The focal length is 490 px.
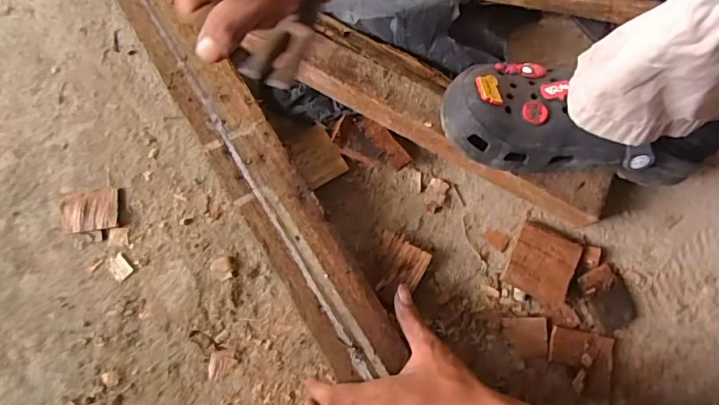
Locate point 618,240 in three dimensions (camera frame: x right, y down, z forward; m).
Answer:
(0.258, 0.038, 0.490)

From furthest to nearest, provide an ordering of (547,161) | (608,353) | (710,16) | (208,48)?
(608,353) → (547,161) → (208,48) → (710,16)

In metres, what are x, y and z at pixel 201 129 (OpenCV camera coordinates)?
(-0.143, -0.066, 0.446)

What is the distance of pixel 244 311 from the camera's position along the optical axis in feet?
1.549

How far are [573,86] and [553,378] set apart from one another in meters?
0.304

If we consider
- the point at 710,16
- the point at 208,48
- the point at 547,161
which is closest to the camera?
the point at 710,16

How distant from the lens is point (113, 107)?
0.499 m

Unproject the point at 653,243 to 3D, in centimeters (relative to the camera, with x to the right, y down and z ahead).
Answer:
(29.2, 4.1, 48.9)

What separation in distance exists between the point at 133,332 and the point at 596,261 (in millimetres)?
448

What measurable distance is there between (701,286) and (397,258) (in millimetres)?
303

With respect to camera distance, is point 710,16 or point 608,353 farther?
point 608,353

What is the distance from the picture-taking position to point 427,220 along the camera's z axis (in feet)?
1.602

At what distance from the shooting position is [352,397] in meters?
0.392

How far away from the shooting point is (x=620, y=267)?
1.593 ft

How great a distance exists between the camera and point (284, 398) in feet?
1.498

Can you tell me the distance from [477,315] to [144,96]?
40.0 cm

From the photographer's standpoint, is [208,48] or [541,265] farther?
[541,265]

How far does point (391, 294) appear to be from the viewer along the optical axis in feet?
1.534

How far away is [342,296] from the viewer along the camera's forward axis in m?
0.428

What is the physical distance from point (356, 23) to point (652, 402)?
46.4 centimetres

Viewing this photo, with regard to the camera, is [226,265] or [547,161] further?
[226,265]

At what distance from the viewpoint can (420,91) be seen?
0.453 meters

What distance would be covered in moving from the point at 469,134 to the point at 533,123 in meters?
0.053
